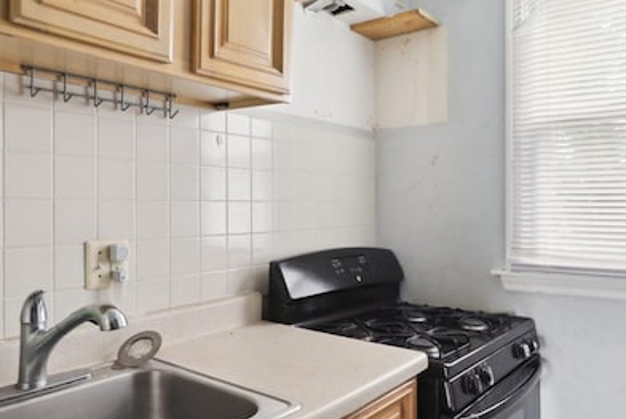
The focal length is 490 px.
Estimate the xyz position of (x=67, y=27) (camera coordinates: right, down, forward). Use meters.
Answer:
(-0.46, -0.34, 0.93)

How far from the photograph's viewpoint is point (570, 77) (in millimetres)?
1859

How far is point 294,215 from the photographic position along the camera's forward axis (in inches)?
75.0

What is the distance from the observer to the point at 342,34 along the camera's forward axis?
2171mm

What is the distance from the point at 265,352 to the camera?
137 centimetres

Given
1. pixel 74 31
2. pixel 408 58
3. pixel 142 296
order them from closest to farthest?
pixel 74 31 < pixel 142 296 < pixel 408 58

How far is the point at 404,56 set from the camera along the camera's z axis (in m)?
2.28

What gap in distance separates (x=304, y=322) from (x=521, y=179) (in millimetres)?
1028

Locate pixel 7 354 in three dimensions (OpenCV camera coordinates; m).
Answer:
(-0.69, 0.33, 1.09)

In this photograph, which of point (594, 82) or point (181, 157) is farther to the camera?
point (594, 82)

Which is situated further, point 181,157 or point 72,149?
point 181,157

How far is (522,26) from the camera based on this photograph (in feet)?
6.44

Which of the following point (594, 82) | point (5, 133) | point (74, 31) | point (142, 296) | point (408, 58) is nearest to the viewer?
point (74, 31)

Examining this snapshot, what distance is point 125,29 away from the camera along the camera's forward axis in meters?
1.02

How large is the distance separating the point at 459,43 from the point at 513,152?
535 mm

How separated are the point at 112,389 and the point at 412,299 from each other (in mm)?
1417

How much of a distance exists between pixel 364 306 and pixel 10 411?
4.35 ft

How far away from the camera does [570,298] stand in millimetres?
1837

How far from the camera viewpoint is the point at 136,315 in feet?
4.46

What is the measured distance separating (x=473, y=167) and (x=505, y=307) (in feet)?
1.95

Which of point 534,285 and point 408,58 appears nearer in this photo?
point 534,285

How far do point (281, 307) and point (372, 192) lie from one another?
89cm

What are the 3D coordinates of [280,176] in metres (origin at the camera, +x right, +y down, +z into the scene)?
(-0.12, -0.12, 1.84)
